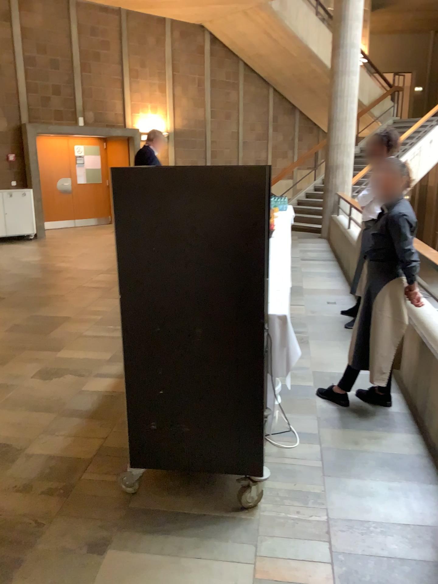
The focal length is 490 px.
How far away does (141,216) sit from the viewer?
1.96m

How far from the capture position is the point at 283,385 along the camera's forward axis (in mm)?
3309

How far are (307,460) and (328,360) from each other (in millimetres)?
1386

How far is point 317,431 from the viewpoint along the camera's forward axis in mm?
2855

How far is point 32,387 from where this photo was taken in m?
3.42

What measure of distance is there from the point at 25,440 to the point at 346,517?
179 centimetres

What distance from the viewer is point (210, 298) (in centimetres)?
201

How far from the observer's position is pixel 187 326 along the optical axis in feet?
6.75

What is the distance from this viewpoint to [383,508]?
87.6 inches

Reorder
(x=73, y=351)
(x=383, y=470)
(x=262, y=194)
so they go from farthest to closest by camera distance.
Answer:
1. (x=73, y=351)
2. (x=383, y=470)
3. (x=262, y=194)

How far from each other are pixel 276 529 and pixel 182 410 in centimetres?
64

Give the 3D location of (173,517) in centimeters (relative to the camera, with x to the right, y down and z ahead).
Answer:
(-21, 101, 217)

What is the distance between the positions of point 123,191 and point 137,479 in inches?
53.7

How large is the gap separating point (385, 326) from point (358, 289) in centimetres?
27

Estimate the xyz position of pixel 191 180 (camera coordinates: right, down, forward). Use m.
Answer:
(-0.11, -0.43, 1.90)

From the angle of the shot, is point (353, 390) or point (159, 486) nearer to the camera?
point (159, 486)

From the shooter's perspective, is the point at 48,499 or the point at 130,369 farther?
the point at 48,499

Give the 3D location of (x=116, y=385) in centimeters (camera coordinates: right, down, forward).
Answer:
(-74, 68, 346)

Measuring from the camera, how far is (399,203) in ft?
9.13

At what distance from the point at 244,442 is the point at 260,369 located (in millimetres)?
366

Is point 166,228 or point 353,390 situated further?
point 353,390

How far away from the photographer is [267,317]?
6.79 feet

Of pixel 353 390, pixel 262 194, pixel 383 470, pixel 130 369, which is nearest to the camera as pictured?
pixel 262 194
